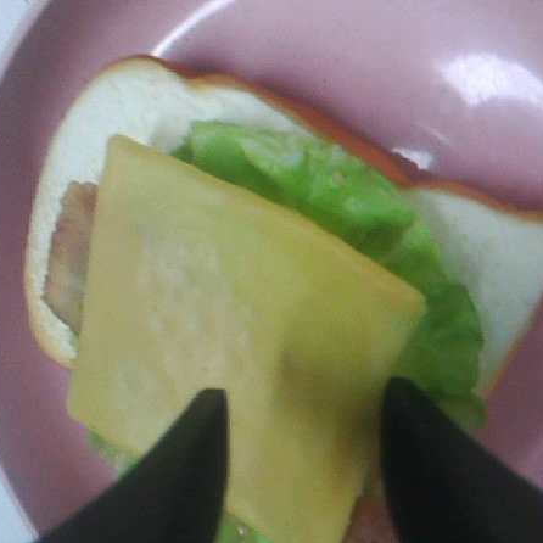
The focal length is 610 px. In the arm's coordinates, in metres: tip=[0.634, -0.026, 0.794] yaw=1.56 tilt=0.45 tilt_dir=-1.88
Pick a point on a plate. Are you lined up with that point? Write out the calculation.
Plate: at (541, 104)
Spot straight below the gripper: (319, 400)
Offset right in the picture ~ 0.037 m
Offset up in the picture ~ 0.062 m
Picture right, in the arm's axes = (cos(yaw), sin(yaw)) = (cos(1.56), sin(1.56)) = (0.011, 1.000)
Picture up, in the arm's axes = (-sin(yaw), cos(yaw)) = (-1.000, 0.011)
Move = offset right * picture right + offset up * picture up = 0.037 * (0.011, 1.000) + 0.062 * (-1.000, 0.011) = (-0.062, 0.038) m
New position = tip + move = (0.634, -0.026) + (-0.062, 0.038) = (0.572, 0.012) m
Length of the move = sqrt((-0.062)**2 + 0.038**2) = 0.073 m
Lined up (within 0.02 m)? 0.073 >= 0.02, so no
